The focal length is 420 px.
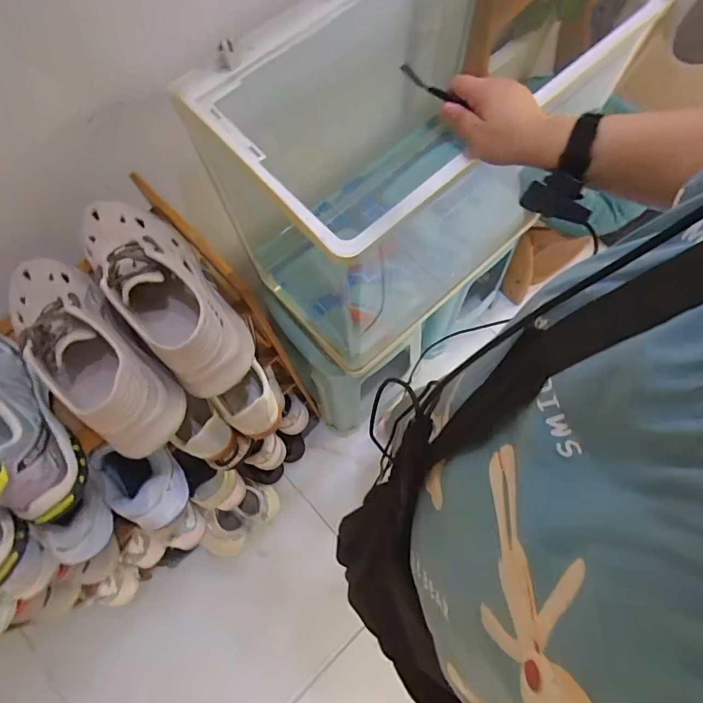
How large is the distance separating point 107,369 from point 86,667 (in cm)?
128.5

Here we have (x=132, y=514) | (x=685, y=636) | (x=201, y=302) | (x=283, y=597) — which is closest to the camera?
(x=685, y=636)

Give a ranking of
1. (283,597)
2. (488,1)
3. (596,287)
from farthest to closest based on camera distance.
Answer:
(283,597), (488,1), (596,287)

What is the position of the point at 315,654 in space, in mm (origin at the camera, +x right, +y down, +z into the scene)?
(-101, 838, 1175)

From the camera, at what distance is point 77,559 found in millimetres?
596

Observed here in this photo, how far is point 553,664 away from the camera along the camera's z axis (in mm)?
190

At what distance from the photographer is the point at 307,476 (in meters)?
1.286

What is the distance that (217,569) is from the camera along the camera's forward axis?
4.207ft

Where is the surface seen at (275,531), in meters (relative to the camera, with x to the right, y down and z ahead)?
(-0.219, 0.516, 1.218)

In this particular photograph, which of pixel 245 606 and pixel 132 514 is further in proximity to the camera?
pixel 245 606

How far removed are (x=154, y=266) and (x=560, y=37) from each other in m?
1.362

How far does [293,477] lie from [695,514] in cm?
119.5

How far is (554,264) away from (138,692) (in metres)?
1.802

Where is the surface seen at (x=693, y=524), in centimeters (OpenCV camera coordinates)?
(13.6, 6.9, 16.9)

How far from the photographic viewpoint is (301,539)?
4.008ft

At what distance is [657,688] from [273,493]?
1136mm

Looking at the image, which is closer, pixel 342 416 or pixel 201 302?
pixel 201 302

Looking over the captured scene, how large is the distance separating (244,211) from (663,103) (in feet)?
5.086

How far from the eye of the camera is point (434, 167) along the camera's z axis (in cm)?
107.1

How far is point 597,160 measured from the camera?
429mm

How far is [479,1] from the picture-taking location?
896 millimetres

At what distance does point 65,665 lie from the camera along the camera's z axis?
128.6cm

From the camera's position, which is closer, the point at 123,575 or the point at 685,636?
the point at 685,636
